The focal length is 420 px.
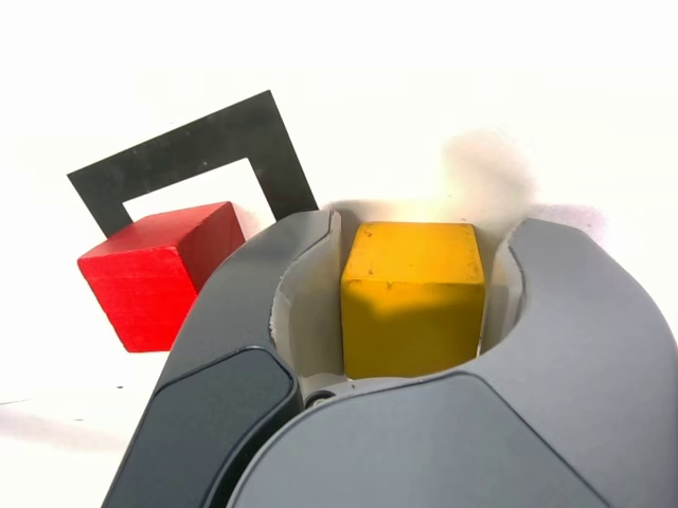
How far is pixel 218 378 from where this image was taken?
0.232ft

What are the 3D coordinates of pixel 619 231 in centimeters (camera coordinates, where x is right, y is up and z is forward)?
(9.3, 0.8, 13.4)

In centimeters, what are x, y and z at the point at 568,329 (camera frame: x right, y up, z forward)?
(3.8, -1.2, 6.8)

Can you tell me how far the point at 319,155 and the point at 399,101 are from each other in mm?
32

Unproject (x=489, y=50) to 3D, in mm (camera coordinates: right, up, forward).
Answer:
(44, 59, 118)

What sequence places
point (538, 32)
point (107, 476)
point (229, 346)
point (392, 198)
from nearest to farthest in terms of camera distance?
point (229, 346)
point (538, 32)
point (392, 198)
point (107, 476)

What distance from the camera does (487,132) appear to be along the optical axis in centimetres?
12.9

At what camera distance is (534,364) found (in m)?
0.06

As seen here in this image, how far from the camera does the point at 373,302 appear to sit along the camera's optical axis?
0.377 ft

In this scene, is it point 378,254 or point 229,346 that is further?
point 378,254

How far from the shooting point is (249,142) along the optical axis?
14.6 centimetres

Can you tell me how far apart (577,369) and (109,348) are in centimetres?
21.9

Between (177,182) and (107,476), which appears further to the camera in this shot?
(107,476)

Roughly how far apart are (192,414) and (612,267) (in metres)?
0.08

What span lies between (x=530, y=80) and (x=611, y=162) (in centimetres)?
3.6

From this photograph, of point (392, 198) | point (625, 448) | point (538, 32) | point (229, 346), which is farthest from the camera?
point (392, 198)

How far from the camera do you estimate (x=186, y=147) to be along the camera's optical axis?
0.498 ft

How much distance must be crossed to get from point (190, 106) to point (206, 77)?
1.2 cm

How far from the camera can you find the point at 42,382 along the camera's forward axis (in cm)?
24.0

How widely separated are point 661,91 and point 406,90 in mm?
71

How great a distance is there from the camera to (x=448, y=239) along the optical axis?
0.432 ft

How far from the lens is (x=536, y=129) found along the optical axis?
4.94 inches

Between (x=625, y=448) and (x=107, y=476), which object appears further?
(x=107, y=476)
